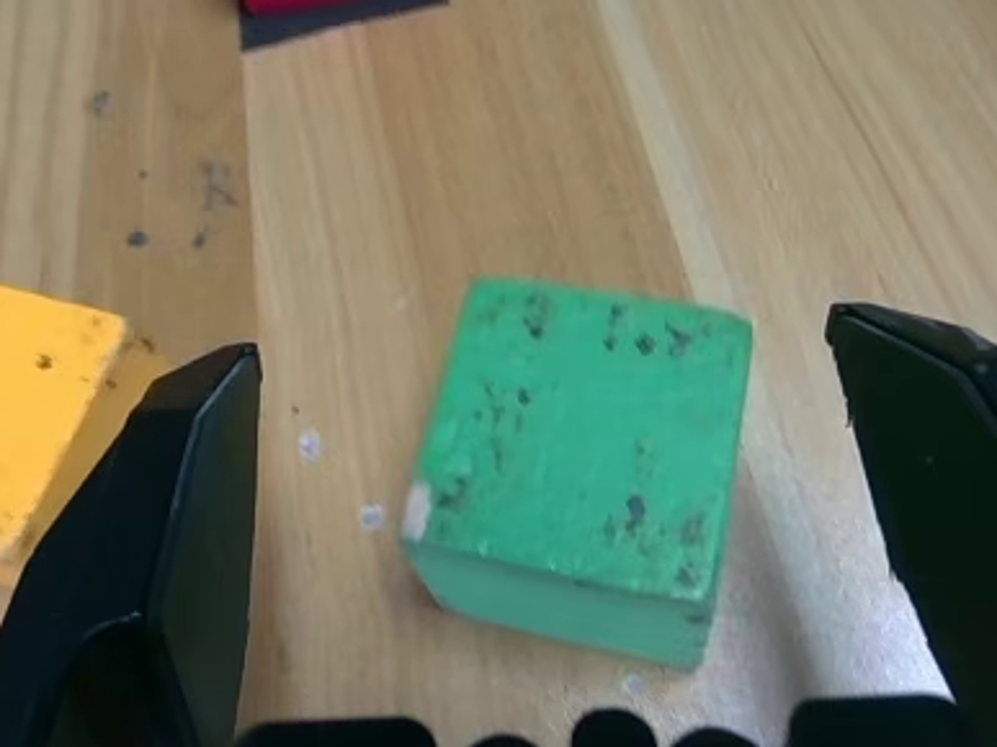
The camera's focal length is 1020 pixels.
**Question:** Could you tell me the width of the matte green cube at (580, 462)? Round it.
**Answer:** About 0.04 m.

